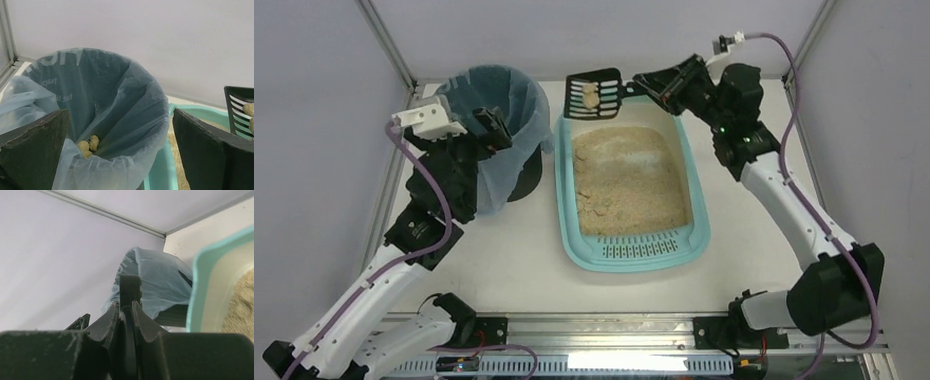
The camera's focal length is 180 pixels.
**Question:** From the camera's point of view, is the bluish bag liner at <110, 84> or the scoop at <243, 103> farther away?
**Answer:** bluish bag liner

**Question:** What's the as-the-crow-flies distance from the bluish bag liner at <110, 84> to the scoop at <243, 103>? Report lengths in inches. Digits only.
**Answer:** 9.7

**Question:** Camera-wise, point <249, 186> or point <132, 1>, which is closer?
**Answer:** point <249, 186>

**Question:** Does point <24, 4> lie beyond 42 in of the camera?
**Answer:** no

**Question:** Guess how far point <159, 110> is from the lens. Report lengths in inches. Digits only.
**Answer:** 12.0

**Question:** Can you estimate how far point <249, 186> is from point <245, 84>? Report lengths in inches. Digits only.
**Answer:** 30.9

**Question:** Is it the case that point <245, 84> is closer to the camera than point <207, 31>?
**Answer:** no

